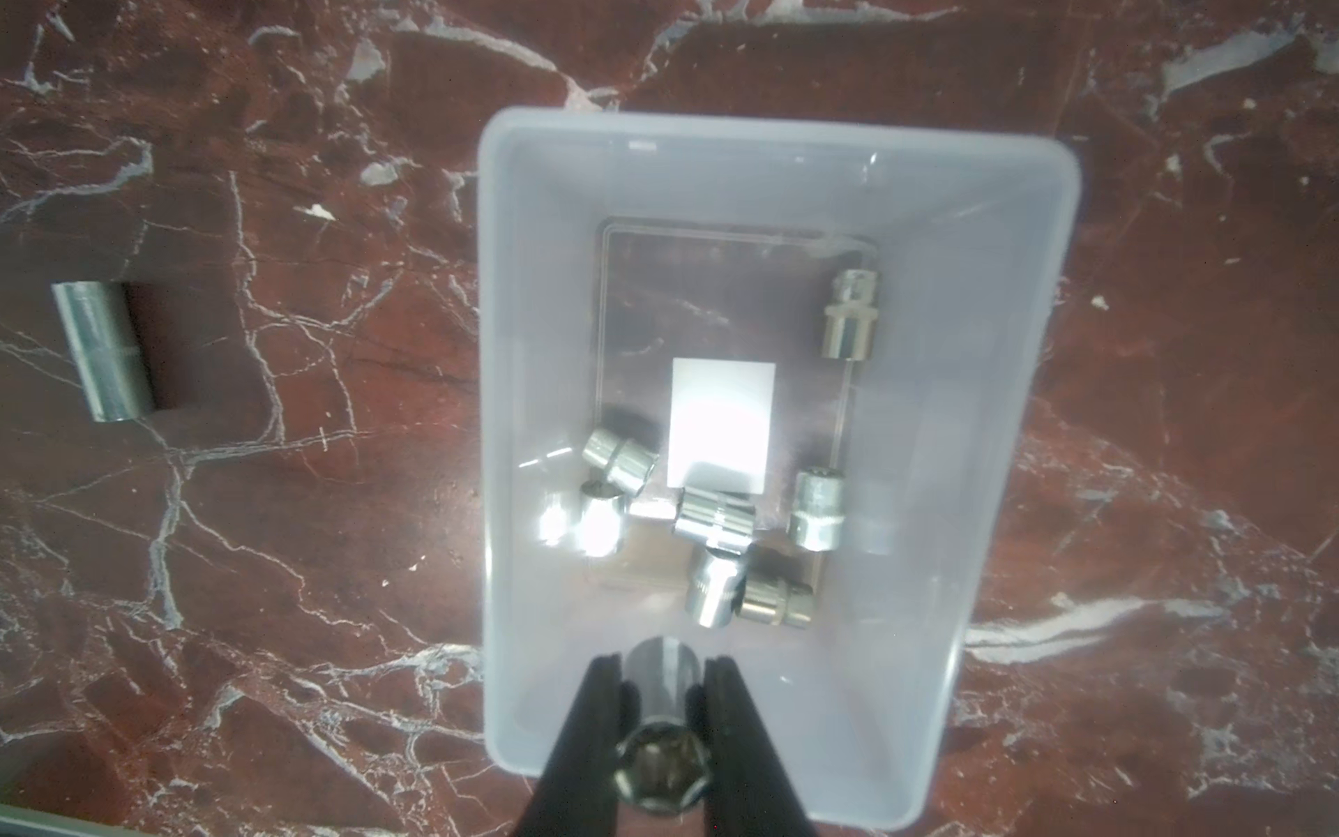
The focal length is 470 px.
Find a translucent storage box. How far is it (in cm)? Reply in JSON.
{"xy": [671, 234], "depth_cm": 15.7}
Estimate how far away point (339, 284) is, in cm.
17.3
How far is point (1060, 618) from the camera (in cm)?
17.7
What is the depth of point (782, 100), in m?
0.148
